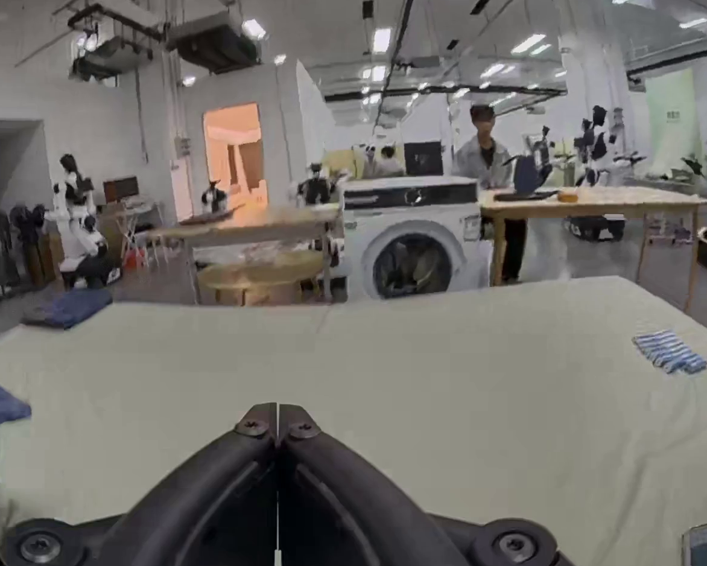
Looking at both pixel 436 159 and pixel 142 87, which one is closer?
pixel 142 87

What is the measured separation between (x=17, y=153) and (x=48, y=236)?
5.074 feet

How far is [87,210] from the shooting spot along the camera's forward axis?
2946 mm

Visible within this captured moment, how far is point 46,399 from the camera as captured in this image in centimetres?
46.7

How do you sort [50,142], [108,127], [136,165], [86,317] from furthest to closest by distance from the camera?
[136,165] > [108,127] > [50,142] > [86,317]

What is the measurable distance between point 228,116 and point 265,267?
5387mm

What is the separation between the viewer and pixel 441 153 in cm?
774.7

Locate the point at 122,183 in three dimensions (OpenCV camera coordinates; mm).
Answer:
(-3646, -1586, 4456)

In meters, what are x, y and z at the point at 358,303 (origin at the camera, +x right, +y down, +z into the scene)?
(0.015, 0.057, 0.977)

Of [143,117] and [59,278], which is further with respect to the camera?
[143,117]

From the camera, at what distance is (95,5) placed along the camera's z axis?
7.957ft

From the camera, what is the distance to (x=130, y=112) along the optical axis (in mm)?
4782

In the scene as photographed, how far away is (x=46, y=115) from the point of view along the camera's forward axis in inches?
120.74

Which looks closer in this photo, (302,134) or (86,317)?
(86,317)

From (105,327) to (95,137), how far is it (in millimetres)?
5326

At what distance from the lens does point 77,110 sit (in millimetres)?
3628

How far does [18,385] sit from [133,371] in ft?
0.970

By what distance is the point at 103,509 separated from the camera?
298 mm

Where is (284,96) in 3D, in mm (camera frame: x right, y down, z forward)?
(-1153, -3430, 5611)

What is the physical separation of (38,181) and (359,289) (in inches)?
198.25

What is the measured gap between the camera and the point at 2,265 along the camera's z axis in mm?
2884

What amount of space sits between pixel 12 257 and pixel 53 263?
675mm

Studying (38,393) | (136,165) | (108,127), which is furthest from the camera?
(136,165)
